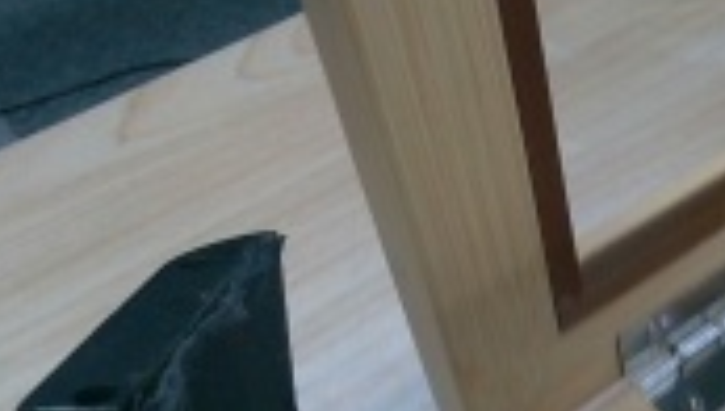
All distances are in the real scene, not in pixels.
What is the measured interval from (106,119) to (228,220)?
5.7 cm

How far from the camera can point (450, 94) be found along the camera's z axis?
106mm

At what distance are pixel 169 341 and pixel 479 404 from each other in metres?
0.06

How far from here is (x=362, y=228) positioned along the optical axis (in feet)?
0.85

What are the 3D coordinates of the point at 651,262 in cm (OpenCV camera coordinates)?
(4.4, 0.8, 13.5)

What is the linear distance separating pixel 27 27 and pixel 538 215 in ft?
4.50

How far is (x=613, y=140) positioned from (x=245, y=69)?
0.12 m

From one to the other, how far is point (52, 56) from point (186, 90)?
1114mm

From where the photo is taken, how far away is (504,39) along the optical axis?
0.348 ft

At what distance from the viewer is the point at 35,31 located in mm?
1380

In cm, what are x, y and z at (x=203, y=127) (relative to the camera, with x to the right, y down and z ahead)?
(-4.6, -2.2, 28.9)

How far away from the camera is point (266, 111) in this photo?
11.50 inches

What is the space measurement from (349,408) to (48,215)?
0.11 meters

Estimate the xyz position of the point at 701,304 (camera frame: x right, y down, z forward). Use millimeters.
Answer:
(56, 16, 143)

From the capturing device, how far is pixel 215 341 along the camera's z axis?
0.08m

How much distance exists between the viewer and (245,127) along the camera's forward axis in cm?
28.8

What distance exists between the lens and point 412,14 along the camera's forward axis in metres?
0.10

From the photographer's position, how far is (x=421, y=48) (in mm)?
102
